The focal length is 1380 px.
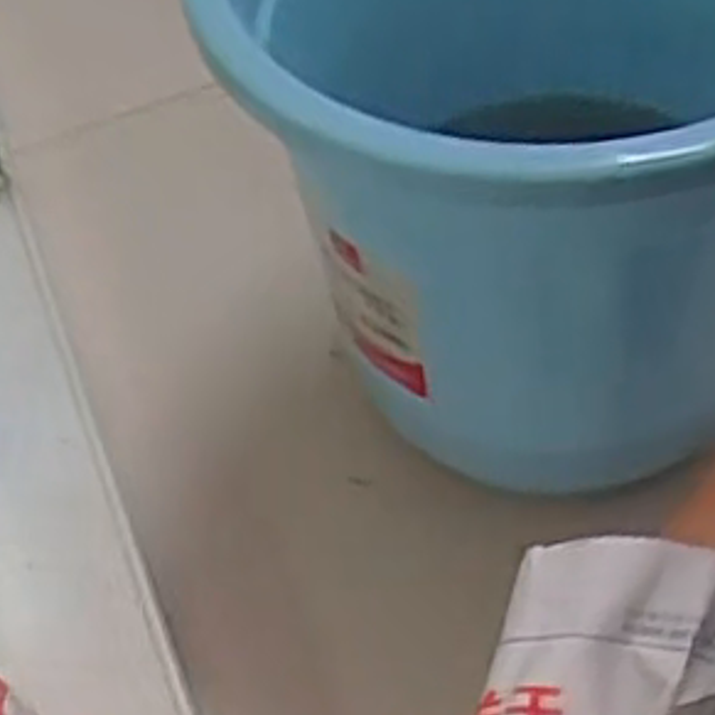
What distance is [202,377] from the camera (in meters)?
0.936

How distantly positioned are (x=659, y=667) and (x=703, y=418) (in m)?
0.379

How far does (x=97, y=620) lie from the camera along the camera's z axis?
2.089ft

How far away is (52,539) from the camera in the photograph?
676 millimetres

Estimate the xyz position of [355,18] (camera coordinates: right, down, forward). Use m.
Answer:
(-0.001, -0.183, 0.771)

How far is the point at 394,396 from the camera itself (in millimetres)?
750

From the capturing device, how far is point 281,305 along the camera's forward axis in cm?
96.2

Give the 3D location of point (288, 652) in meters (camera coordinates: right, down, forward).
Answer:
(-0.037, 0.161, 0.745)

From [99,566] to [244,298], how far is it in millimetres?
338

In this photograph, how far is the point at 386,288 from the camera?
0.665m

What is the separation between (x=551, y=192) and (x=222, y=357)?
46.1 cm

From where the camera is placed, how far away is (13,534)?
682 millimetres

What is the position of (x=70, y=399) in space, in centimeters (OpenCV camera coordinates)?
(-15.0, 2.3, 73.3)

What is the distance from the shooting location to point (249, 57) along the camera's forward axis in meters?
0.589

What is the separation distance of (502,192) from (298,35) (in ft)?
0.802

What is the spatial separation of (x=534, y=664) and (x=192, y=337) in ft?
2.001

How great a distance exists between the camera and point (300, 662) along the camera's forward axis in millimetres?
739
